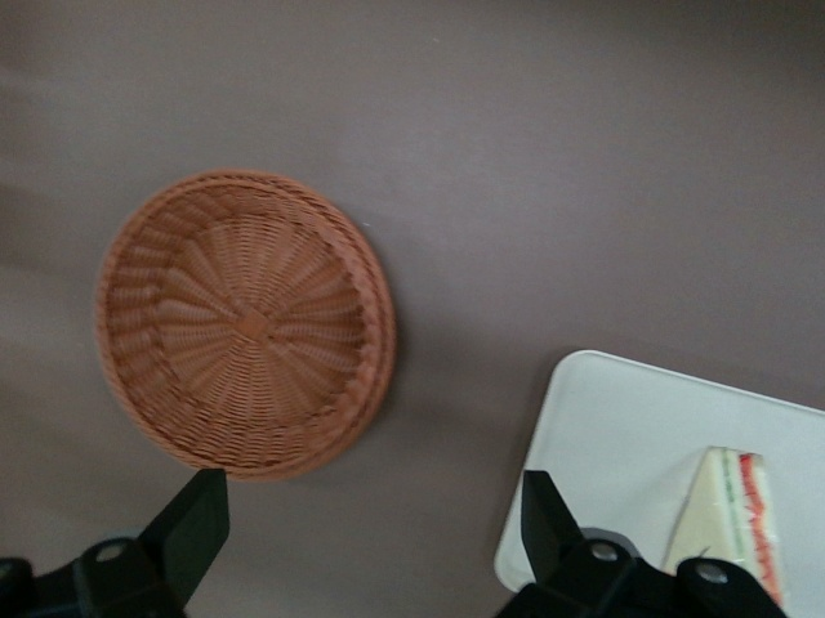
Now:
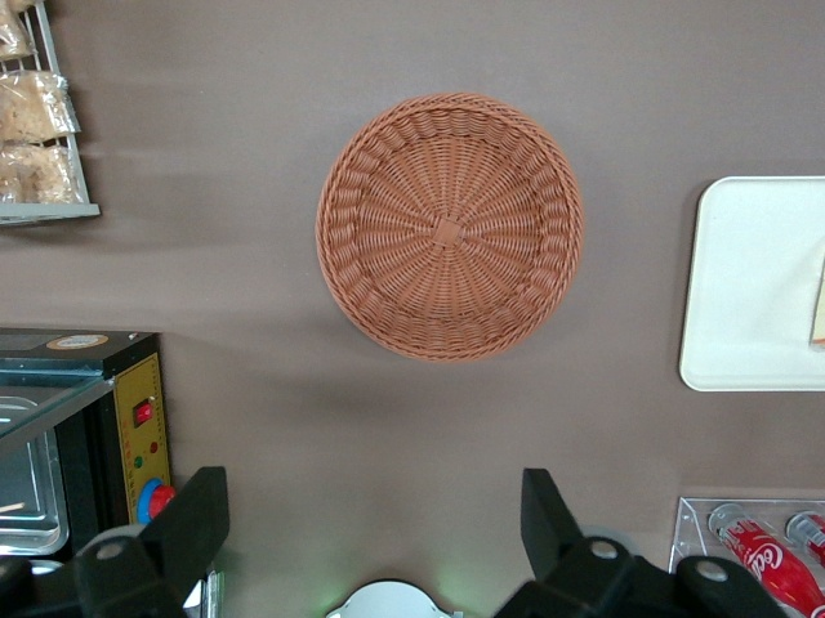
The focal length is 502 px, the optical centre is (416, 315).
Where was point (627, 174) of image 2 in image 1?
[477, 313]
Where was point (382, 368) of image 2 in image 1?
[162, 453]
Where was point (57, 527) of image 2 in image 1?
out of view
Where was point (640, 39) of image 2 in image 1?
[519, 166]
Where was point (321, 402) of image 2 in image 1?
[90, 471]
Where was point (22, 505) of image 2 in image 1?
out of view
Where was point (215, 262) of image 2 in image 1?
[12, 286]
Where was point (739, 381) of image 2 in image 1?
hidden
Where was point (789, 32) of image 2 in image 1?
[690, 205]
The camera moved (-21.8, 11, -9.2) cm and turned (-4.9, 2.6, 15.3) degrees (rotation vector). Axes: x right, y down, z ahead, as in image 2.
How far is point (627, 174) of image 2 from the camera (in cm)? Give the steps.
In image 1: (477, 313)
Lens distortion: small
Corrected for the turn = (477, 313) rotated by (4.9, -2.6, -15.3) degrees = (446, 257)
Shift in x = 446 - 627 = -181 px
Pixels from centre = 446 - 416 = 30 px
Depth = (focal length × move right - pixels from centre × move ahead) / shift = (502 × (-21.8) - 30 × (-9.2)) / (-181) = (-10943.6 - (-276)) / (-181) = -10667.6 / (-181) = 58.9 cm
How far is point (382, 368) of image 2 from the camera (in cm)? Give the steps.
In image 1: (162, 453)
Lens distortion: small
Corrected for the turn = (162, 453) rotated by (4.9, -2.6, -15.3) degrees = (180, 475)
Shift in x = 180 - 382 = -202 px
Pixels from centre = 180 - 416 = -236 px
Depth = (focal length × move right - pixels from centre × move ahead) / shift = (502 × (-21.8) - (-236) × (-9.2)) / (-202) = (-10943.6 - 2171.2) / (-202) = -13114.8 / (-202) = 64.9 cm
